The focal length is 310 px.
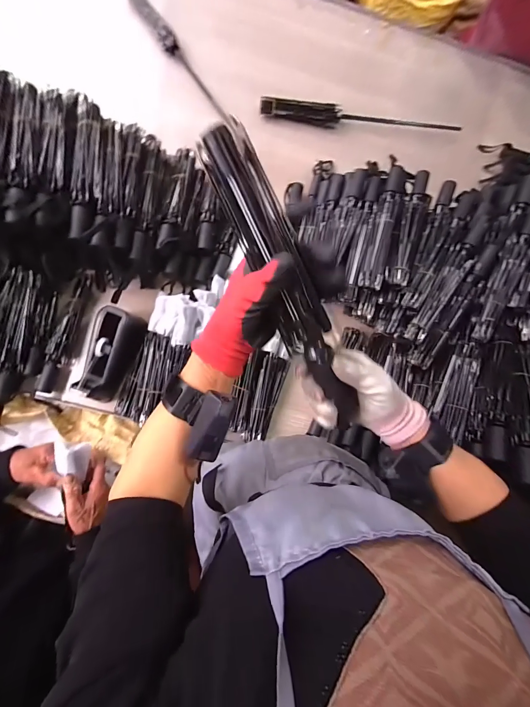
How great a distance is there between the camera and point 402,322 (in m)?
0.68

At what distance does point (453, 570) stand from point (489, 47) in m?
1.39

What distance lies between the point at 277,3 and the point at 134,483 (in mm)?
1215

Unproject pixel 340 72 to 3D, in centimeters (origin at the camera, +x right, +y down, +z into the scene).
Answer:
(23.2, -85.9, 94.4)

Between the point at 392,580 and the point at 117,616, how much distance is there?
19.3 cm

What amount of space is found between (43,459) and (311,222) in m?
0.76

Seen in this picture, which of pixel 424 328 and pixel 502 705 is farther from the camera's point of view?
pixel 424 328

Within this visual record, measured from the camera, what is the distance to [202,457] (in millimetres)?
302

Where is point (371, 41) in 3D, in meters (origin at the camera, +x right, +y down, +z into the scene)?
(0.305, -0.888, 0.879)

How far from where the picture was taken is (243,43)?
898 mm

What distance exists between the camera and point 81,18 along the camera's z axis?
776mm

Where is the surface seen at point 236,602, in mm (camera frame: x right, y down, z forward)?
(-20, 169, 210)

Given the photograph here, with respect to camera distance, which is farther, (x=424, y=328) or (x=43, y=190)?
(x=424, y=328)

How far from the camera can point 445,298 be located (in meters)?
0.62

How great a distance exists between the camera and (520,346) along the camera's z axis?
620mm

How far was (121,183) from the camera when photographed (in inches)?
23.82

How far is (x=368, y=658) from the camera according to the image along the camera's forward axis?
175mm

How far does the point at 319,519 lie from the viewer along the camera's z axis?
26.0cm

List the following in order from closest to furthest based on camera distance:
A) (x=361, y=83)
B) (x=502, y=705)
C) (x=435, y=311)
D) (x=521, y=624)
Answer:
(x=502, y=705) < (x=521, y=624) < (x=435, y=311) < (x=361, y=83)

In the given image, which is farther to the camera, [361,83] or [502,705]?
[361,83]

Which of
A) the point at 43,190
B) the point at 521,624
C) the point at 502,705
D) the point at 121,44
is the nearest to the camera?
the point at 502,705

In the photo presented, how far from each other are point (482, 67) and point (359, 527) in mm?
1266

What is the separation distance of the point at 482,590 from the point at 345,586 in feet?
0.33
